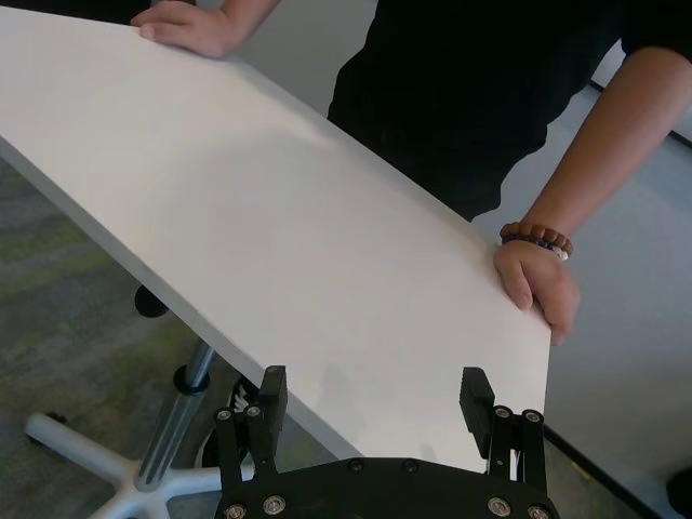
Operator: Quick one: depth of the table @ (269, 215) (inches)? Just the number. Don't guess: give "unknown" if it isn't shown.
Robot: 13.8
